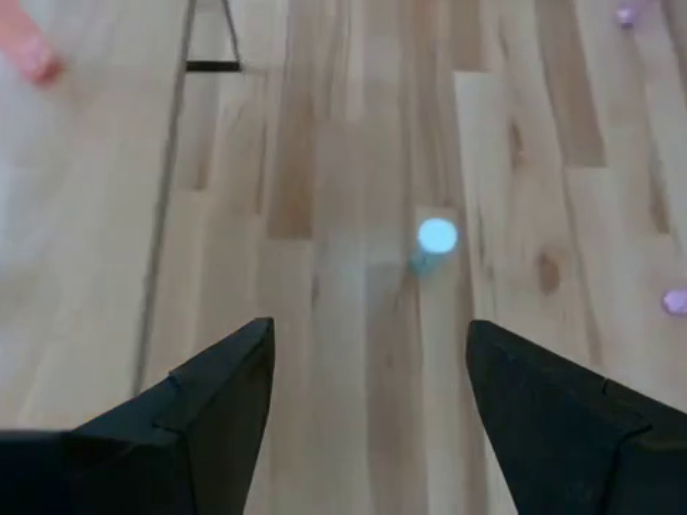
[request] depth from camera for the spot at [606, 481]
Give it in mm. Format: JSON
[reply] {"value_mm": 62}
[request] Does the spot at [371, 394] sit beyond the 690 mm mark from the camera? Format: JSON
[reply] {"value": false}
[request] Who is nearer to the camera, the spot at [603, 272] or the spot at [76, 391]? Format: JSON
[reply] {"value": "spot at [76, 391]"}
[request] Give the 3D distance separating the spot at [76, 391] and the spot at [261, 200]. Give it in mm. Format: JSON
[reply] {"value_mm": 228}
[request] Find the depth of the spot at [261, 200]. Give it in mm. Format: JSON
[reply] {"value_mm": 398}
[request] Identify whichever of the spot at [110, 37] and the spot at [497, 418] lies farther from the camera. Format: JSON
[reply] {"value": "spot at [110, 37]"}
[request] how far is it the spot at [606, 481] to the spot at [497, 418]
Give it in mm. Format: JSON
[reply] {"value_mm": 30}
